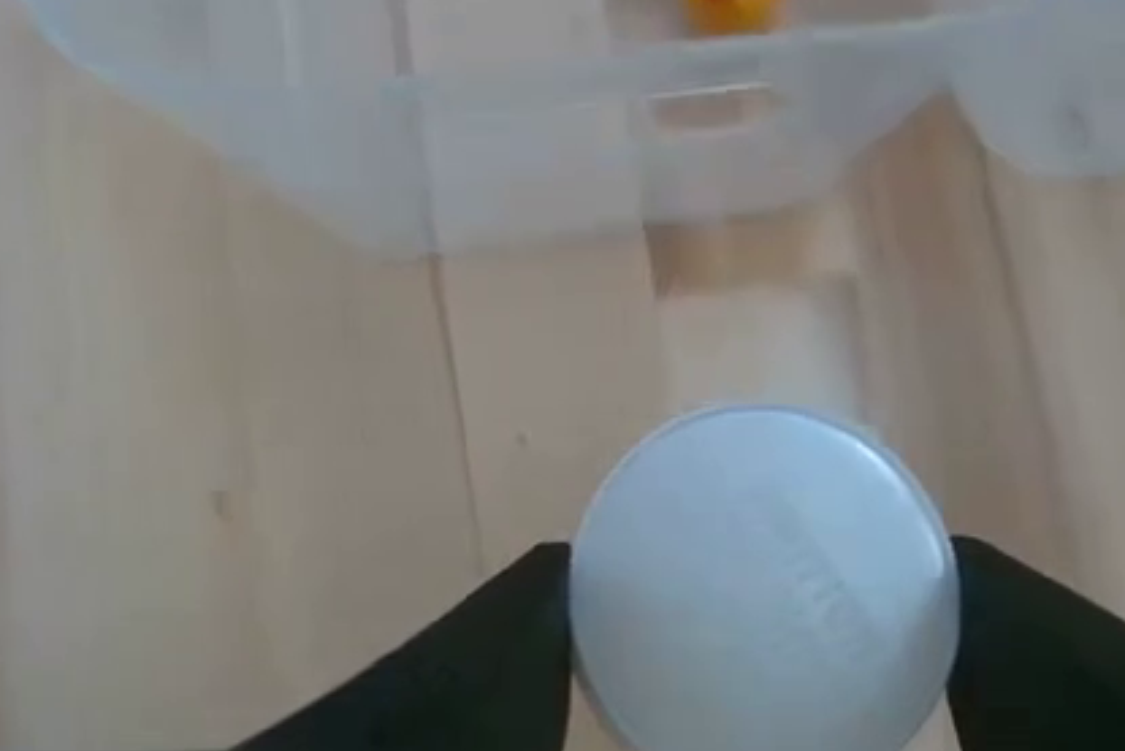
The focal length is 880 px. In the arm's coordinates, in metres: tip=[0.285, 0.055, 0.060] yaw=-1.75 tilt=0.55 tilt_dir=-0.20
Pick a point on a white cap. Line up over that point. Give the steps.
White cap: at (763, 592)
Where the gripper would land: (729, 568)
Gap right in the image ≈ 0.003 m
Gap up in the image ≈ -0.004 m
Image right, in the arm's axes = (cos(yaw), sin(yaw)) = (cos(-1.75), sin(-1.75)) = (-0.178, -0.984)
Image up, in the arm's axes = (-sin(yaw), cos(yaw)) = (0.984, -0.178)
Move = gap right × image right + gap up × image up = 0.003 × (-0.178, -0.984) + (-0.004) × (0.984, -0.178) = (-0.004, -0.002) m
New position = tip + move = (0.285, 0.055) + (-0.004, -0.002) = (0.281, 0.053) m
Length of the move = √((-0.004)² + (-0.002)²) = 0.004 m
Lined up already (within 0.02 m)? 0.004 < 0.02, so yes
